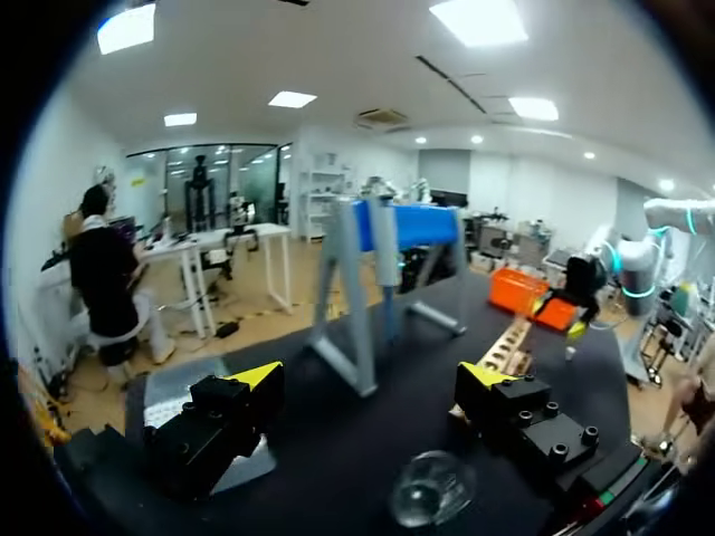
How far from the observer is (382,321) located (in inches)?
21.35

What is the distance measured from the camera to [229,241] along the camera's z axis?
1408 millimetres

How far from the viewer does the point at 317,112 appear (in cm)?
342.6

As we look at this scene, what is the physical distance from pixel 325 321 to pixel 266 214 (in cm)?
574.7

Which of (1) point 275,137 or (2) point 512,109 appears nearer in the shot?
(2) point 512,109

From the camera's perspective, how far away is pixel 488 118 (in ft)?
9.444

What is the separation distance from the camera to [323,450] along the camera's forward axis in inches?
9.04

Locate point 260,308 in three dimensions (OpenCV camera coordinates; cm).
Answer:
(-100.2, 26.8, 202.5)

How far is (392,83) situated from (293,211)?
3.277 meters

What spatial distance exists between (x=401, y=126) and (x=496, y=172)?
239.8 cm

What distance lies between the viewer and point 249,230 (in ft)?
4.994

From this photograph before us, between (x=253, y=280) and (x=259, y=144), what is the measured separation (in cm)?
399.6

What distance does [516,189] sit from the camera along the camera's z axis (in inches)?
166.62

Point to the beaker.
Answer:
[430, 487]

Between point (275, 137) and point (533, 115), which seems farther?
point (275, 137)

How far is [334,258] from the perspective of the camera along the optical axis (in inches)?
12.69

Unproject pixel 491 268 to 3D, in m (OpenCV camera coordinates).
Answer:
(1.973, -0.182, 3.498)

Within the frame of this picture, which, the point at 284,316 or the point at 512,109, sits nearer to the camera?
the point at 284,316
